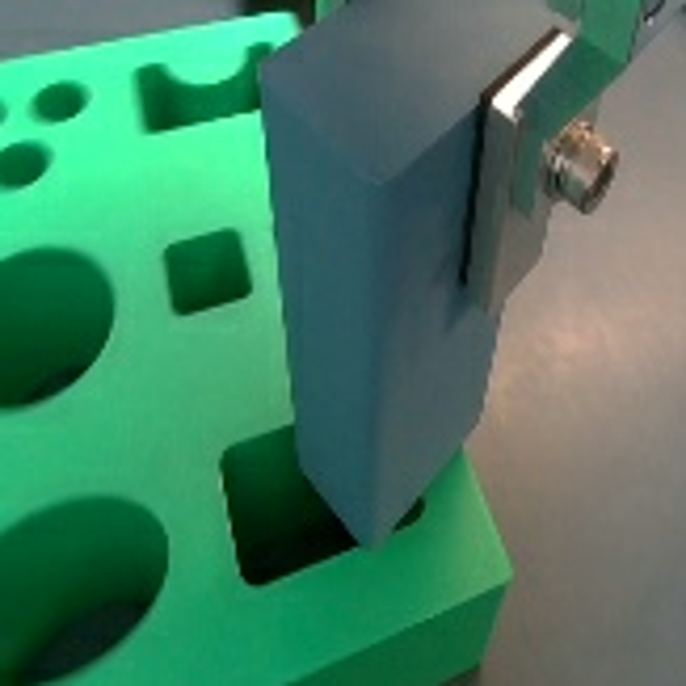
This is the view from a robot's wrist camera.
(1) I want the depth gap: how far behind the point at (393, 183) is the point at (44, 246) in centimeters?
Solution: 13 centimetres
(2) What's the distance from my viewpoint to the point at (187, 519) in centimeters?
Solution: 18 centimetres
(3) What's the depth of the point at (675, 94) in this frame in centimeters?
Solution: 38 centimetres
(4) The point at (486, 326) closer than 11 centimetres to the lens? Answer yes or no.
Solution: No
(5) How far is the point at (124, 582) from where the picture was taken in centimeters?
Solution: 21 centimetres
(6) Depth of the point at (376, 267) from the viewer in centimeters?
Solution: 12 centimetres
(7) Measure the straight-line distance from the point at (124, 582) to the point at (675, 94). Use centimeters.
Solution: 36 centimetres
(8) Tell me the distance between the point at (44, 246) and the point at (376, 267). Use centimeters.
Solution: 16 centimetres
